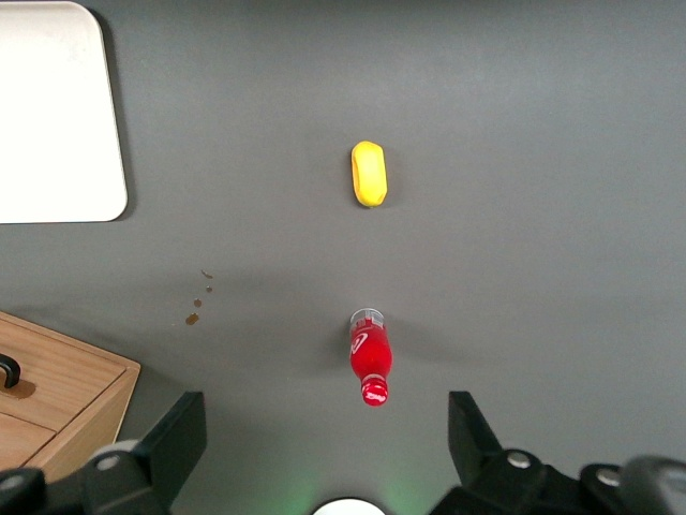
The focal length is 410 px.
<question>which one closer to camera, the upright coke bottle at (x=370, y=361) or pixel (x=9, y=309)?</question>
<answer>upright coke bottle at (x=370, y=361)</answer>
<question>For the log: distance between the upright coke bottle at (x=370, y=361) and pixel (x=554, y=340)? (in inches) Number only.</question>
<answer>12.9</answer>
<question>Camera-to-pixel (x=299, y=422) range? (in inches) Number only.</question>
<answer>25.8</answer>
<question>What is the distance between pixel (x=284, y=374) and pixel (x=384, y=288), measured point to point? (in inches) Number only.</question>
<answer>8.1</answer>
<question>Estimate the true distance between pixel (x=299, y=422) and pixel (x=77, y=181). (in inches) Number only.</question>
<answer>18.8</answer>
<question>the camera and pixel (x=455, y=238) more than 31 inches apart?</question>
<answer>no</answer>
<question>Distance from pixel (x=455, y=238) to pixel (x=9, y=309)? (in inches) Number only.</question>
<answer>25.9</answer>
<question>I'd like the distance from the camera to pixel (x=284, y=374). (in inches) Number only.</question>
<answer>25.0</answer>
